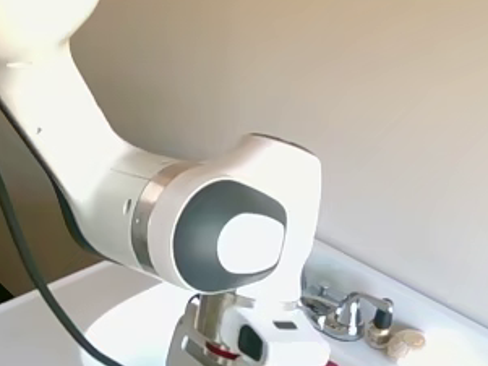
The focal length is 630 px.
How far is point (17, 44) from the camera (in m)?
0.33
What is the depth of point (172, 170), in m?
0.46
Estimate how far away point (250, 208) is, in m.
0.45
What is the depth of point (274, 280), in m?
0.52
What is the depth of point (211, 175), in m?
0.45
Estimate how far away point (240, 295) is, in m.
0.53
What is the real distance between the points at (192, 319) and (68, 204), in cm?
17.4
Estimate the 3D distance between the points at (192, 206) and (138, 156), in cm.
9.7
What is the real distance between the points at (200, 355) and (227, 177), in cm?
21.2
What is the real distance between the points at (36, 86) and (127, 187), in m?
0.09
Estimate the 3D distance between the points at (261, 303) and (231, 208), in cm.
11.2
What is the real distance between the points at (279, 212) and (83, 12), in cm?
20.2
